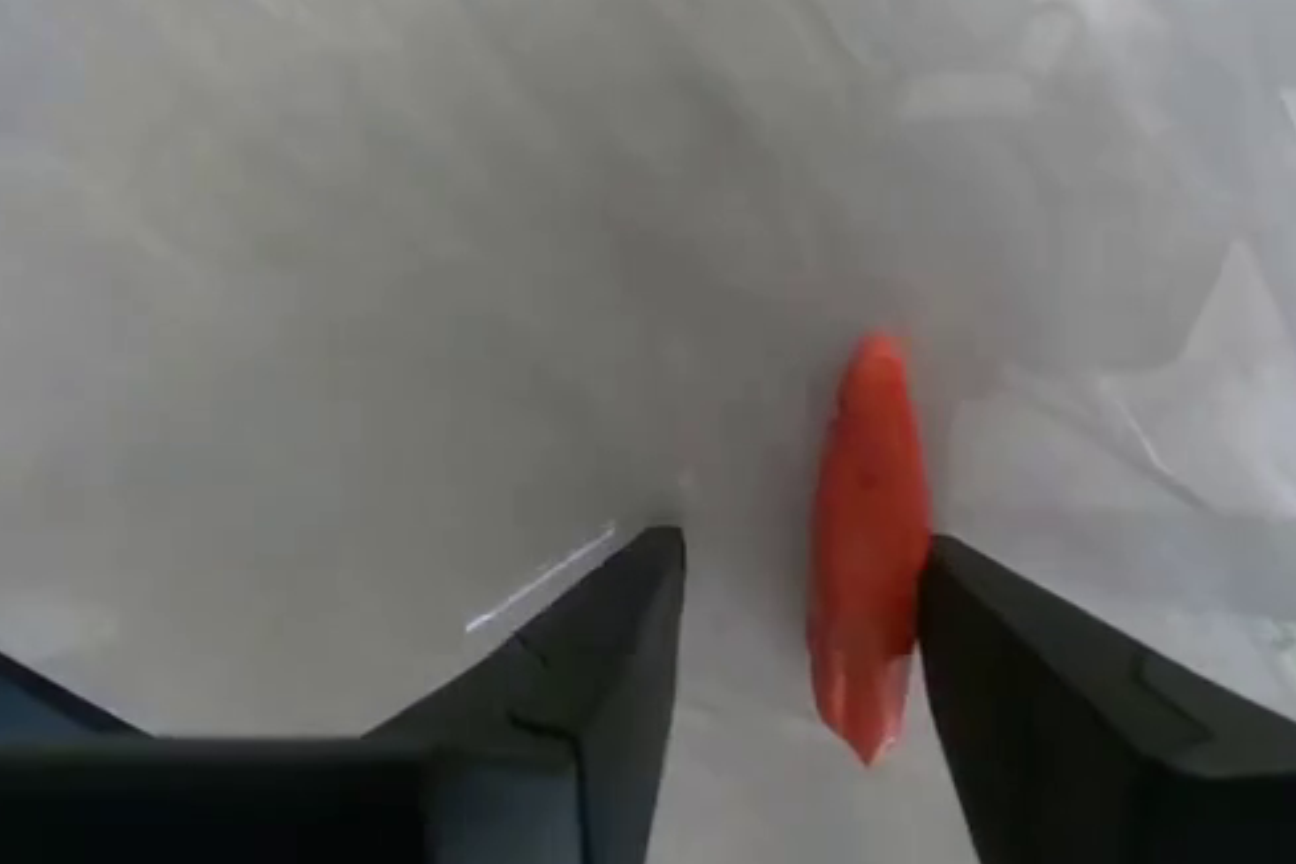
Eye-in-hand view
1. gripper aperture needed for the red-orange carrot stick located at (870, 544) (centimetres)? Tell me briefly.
The red-orange carrot stick located at (870, 544) is roughly 1.3 centimetres across.
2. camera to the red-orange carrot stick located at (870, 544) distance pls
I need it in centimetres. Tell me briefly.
The red-orange carrot stick located at (870, 544) sits 9.6 centimetres from the camera.
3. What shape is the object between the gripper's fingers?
Long and tapered at both ends
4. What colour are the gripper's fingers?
Black
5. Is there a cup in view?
No
